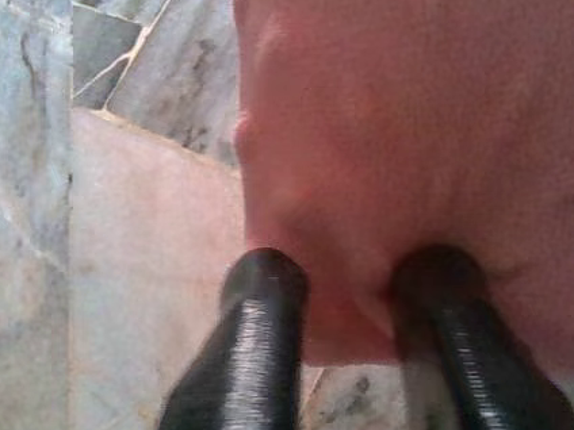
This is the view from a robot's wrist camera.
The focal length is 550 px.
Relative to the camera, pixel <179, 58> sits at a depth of 571 mm.
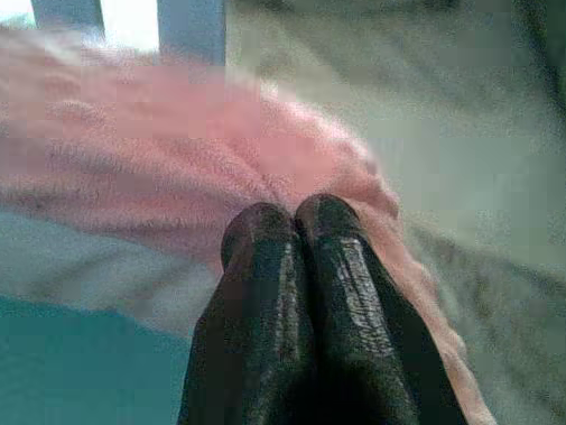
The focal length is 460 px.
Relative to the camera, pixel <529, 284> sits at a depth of 660 mm.
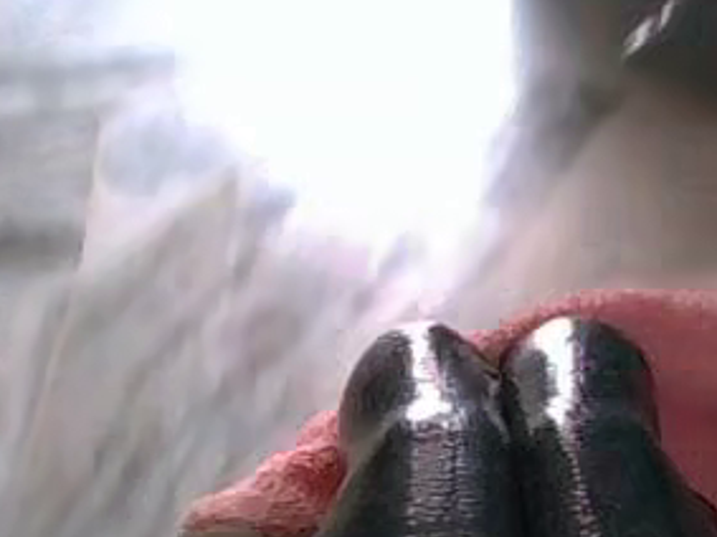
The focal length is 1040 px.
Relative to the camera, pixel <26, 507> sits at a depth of 793 mm.
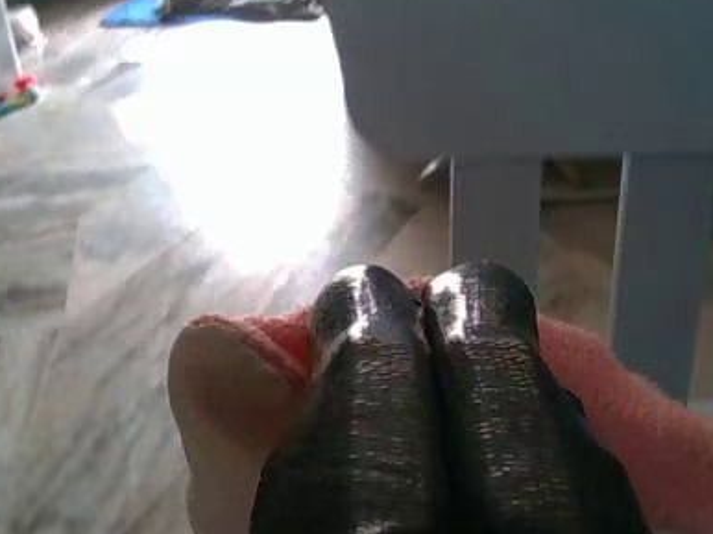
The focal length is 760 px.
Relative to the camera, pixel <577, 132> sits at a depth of 386 mm.
